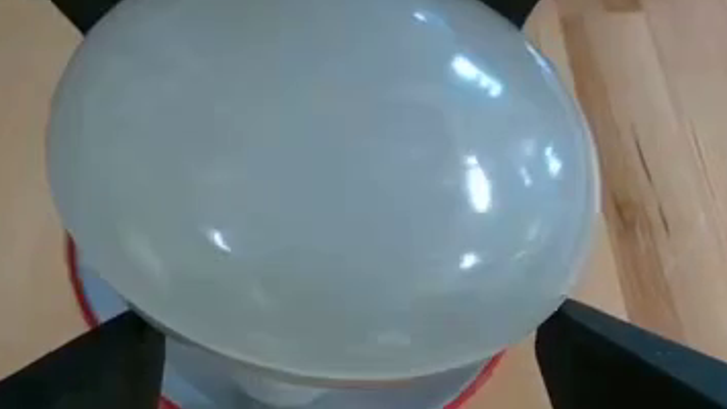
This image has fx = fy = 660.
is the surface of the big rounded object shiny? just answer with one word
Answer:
yes
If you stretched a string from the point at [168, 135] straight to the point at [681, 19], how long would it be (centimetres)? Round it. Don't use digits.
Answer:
Thirty-seven centimetres
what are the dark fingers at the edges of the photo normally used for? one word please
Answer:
gripping
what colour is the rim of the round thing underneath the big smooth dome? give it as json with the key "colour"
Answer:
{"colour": "red"}
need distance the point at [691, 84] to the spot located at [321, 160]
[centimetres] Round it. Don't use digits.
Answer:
Thirty-three centimetres
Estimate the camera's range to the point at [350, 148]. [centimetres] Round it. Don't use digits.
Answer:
Nine centimetres
